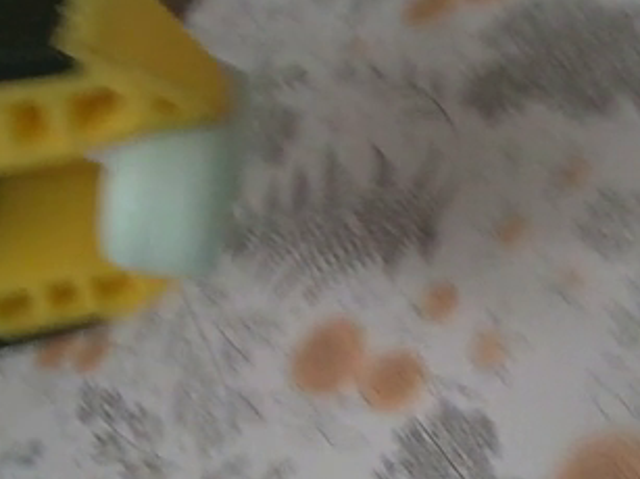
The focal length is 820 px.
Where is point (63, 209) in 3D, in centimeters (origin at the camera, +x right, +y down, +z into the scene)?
(-6.3, -0.7, 20.4)

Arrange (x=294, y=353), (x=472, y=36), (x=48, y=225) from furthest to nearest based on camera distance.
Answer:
(x=472, y=36)
(x=294, y=353)
(x=48, y=225)

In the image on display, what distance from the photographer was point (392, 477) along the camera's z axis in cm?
30.4

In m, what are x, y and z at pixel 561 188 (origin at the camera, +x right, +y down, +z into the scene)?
(0.103, -0.021, 0.344)

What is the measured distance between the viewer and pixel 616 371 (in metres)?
0.278

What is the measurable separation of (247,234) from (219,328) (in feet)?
0.201

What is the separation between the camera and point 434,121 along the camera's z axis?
1.385ft

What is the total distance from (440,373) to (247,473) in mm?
97

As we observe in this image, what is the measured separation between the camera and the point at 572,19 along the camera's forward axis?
40.8cm

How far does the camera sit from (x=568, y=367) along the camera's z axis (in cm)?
29.0

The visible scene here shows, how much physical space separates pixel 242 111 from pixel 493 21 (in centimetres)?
29.6

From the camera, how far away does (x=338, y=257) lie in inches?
15.81

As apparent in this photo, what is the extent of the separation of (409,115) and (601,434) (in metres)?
0.221

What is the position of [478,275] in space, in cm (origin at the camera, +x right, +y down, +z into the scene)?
(6.7, 1.6, 34.1)

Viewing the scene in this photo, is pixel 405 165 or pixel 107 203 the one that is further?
pixel 405 165

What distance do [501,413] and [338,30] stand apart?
31.9 centimetres

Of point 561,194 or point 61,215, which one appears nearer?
point 61,215

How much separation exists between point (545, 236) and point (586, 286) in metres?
0.034

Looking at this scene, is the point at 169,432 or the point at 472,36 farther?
the point at 472,36

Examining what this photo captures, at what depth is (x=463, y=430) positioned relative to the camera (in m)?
0.299

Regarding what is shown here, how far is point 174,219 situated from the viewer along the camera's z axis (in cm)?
17.6

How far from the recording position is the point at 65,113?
16.3 cm

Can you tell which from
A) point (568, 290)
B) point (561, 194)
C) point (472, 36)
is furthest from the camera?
point (472, 36)
